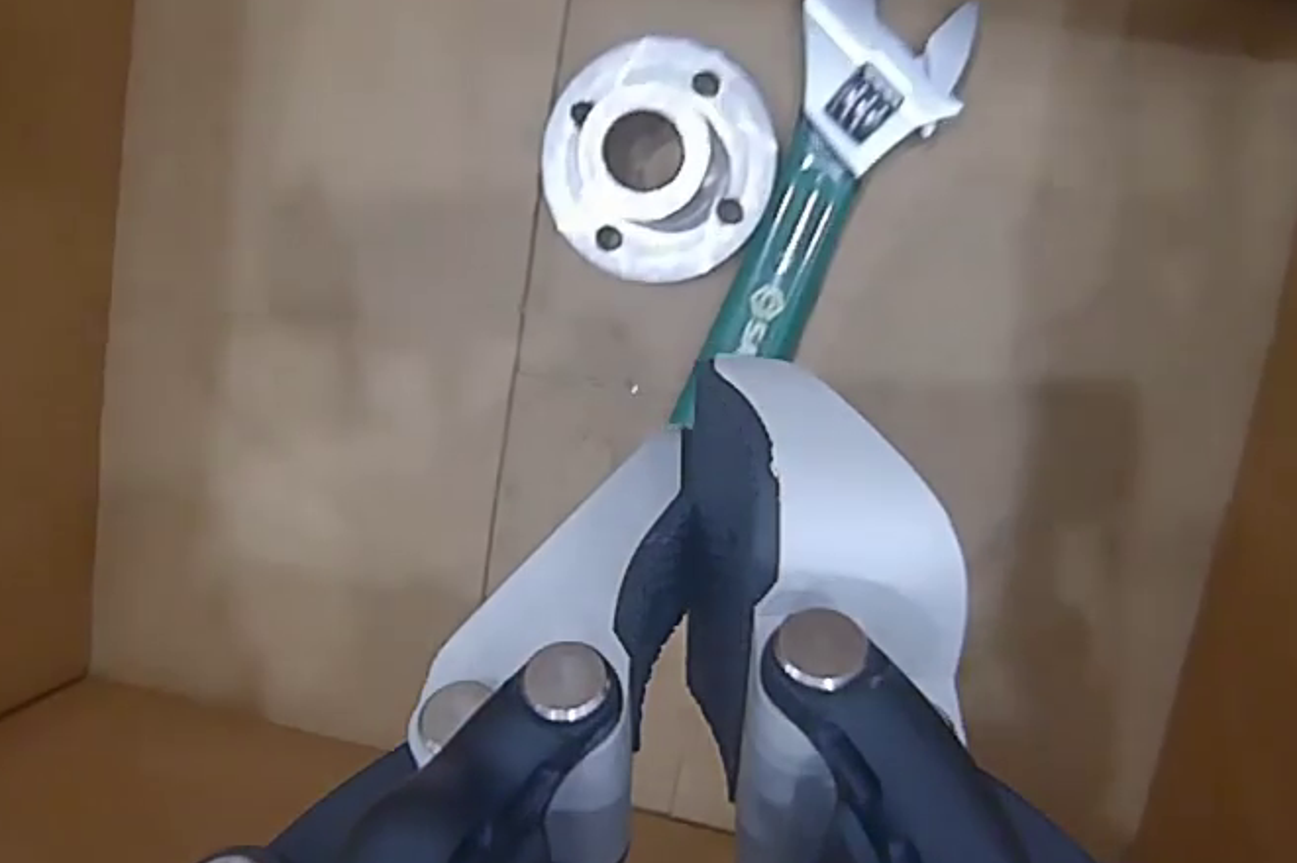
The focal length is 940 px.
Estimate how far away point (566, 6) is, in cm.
22.0
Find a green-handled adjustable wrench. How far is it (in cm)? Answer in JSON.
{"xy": [874, 91], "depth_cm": 20.3}
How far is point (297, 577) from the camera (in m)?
0.25
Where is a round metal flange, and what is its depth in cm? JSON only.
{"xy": [656, 155], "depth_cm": 22.2}
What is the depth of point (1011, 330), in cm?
21.6
